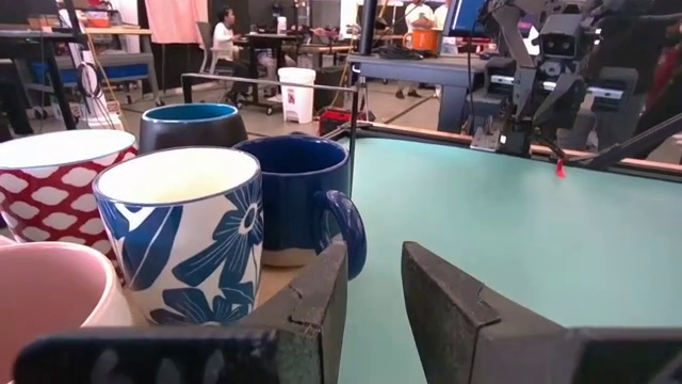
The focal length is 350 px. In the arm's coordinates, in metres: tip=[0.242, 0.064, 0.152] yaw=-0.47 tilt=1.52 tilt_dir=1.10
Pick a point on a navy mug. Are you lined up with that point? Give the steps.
Navy mug: pixel (304, 197)
Where the gripper would land, going straight down: below the image
Offset right in the image ≈ -0.039 m
Offset up in the image ≈ 0.147 m
Image right, in the arm's axes = (cos(yaw), sin(yaw)) = (cos(-0.47), sin(-0.47)) = (0.892, -0.453)
Image up, in the arm's axes = (-sin(yaw), cos(yaw)) = (0.453, 0.892)
Move = offset right × image right + offset up × image up = -0.039 × (0.892, -0.453) + 0.147 × (0.453, 0.892) = (0.032, 0.149) m
Goal = tip + move = (0.242, 0.064) + (0.032, 0.149) = (0.274, 0.213) m
Length of the move = √(0.032² + 0.149²) = 0.152 m
Lined up (within 0.02 m)? 0.152 ≥ 0.02, so no
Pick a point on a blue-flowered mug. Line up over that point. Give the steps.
Blue-flowered mug: pixel (188, 230)
Where the gripper would land, going straight down: below the image
Offset right in the image ≈ -0.084 m
Offset up in the image ≈ 0.051 m
Image right, in the arm's axes = (cos(yaw), sin(yaw)) = (cos(-0.47), sin(-0.47)) = (0.892, -0.453)
Image up, in the arm's axes = (-sin(yaw), cos(yaw)) = (0.453, 0.892)
Move = offset right × image right + offset up × image up = -0.084 × (0.892, -0.453) + 0.051 × (0.453, 0.892) = (-0.052, 0.084) m
Goal = tip + move = (0.242, 0.064) + (-0.052, 0.084) = (0.190, 0.148) m
Length of the move = √((-0.052)² + 0.084²) = 0.099 m
Already lined up (within 0.02 m)? 0.099 ≥ 0.02, so no
